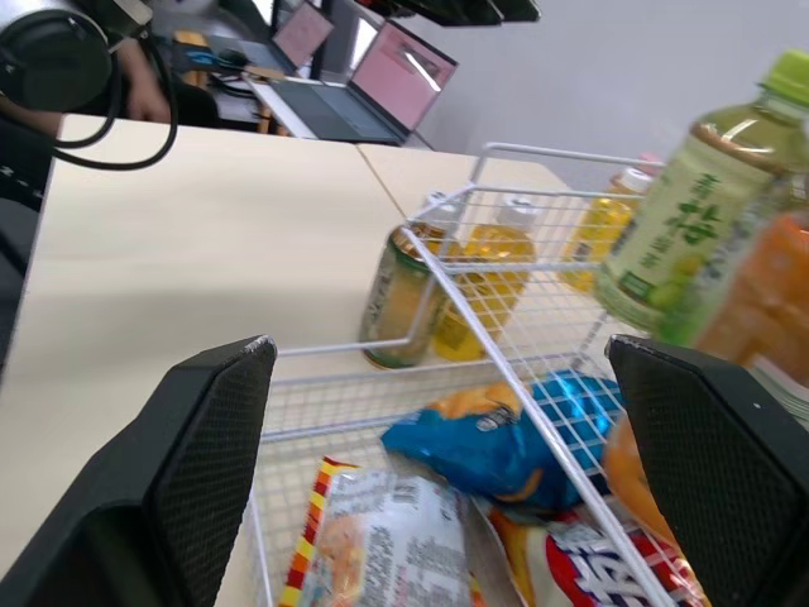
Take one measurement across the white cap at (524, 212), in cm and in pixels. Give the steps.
Actual size ~ 2.8 cm
Endpoints: (501, 206), (537, 216)
Size in the image = sqrt((537 - 501)**2 + (216 - 206)**2) = 37 px
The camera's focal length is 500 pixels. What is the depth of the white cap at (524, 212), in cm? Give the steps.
Distance from the camera = focal length * actual size / size in the image = 500 * 2.8 / 37 = 37.8 cm
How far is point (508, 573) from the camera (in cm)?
27.7
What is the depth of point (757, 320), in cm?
14.8
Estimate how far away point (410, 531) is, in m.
0.26
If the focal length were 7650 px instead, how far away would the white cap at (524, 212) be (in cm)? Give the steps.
Distance from the camera = focal length * actual size / size in the image = 7650 * 2.8 / 37 = 578.9 cm
